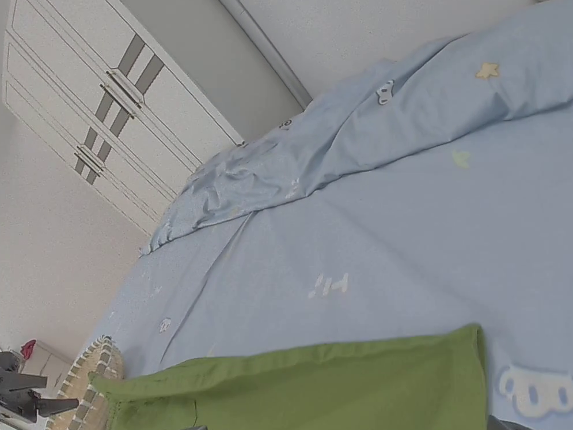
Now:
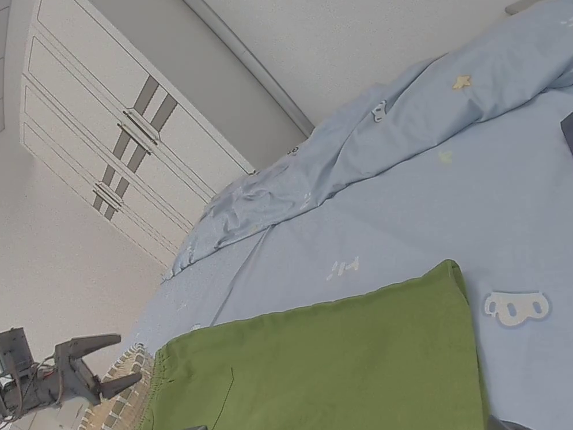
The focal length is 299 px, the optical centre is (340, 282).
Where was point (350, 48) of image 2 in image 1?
[357, 17]
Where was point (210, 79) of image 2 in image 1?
[202, 40]
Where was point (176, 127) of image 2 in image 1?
[162, 90]
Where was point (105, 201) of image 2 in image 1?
[87, 165]
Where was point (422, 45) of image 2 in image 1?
[436, 22]
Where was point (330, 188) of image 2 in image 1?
[322, 177]
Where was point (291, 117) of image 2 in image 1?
[287, 86]
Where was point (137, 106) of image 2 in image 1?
[121, 67]
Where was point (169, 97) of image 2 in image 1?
[155, 58]
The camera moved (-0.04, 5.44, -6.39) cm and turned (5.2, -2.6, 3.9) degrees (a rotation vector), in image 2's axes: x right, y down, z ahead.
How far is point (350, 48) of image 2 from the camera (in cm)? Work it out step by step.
In image 1: (357, 17)
Lens distortion: too large to triangulate
Estimated depth ≈ 118.3 cm
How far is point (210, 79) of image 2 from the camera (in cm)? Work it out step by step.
In image 1: (202, 40)
Lens distortion: too large to triangulate
Estimated depth ≈ 116.4 cm
